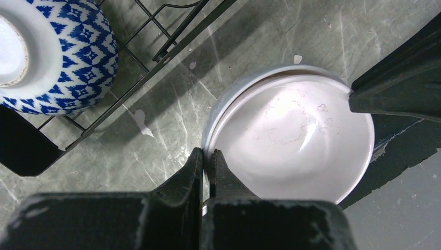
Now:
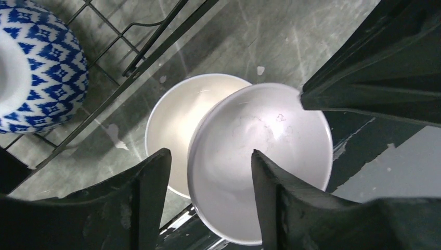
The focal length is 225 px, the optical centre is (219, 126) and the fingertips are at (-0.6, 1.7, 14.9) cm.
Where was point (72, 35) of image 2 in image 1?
[103, 16]
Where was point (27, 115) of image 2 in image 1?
[58, 97]
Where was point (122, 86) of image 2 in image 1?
[152, 71]
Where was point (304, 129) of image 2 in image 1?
[345, 125]
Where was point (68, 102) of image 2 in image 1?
[97, 85]
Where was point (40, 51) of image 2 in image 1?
[71, 31]
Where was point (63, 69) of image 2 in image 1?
[93, 51]
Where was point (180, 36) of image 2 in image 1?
[214, 20]
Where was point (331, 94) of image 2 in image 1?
[391, 95]
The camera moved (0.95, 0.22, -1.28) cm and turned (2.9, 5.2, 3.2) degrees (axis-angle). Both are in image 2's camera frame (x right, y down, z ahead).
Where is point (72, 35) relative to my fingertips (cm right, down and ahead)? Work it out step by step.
Same point in image 1: (103, 16)
Lens distortion: small
Without the rotation = (103, 16) rotated by (-2.9, -5.2, -3.2) degrees = (73, 32)
Disparity in y = 32 − 35 = -3 px, too small to triangulate
Depth ≈ 19.1 cm
Right of the camera ≈ -12.7 cm
Down from the camera ≈ -7.8 cm
From the fingertips = (right, down, depth) − fingertips = (-12.7, -7.8, 19.1) − (-0.6, 1.7, 14.9) = (-12.1, -9.5, 4.2) cm
Between the fingers? no
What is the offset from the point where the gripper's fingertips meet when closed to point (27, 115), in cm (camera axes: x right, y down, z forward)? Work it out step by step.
Same point in image 1: (58, 97)
Lens distortion: small
Without the rotation = (58, 97) rotated by (-2.9, -5.2, -3.2) degrees = (25, 117)
Disparity in x = 25 − 27 = -2 px, too small to triangulate
Depth ≈ 17.1 cm
Right of the camera ≈ -14.8 cm
Down from the camera ≈ -0.9 cm
From the fingertips = (right, down, depth) − fingertips = (-14.8, -0.9, 17.1) − (-0.6, 1.7, 14.9) = (-14.2, -2.6, 2.2) cm
Between the fingers? no
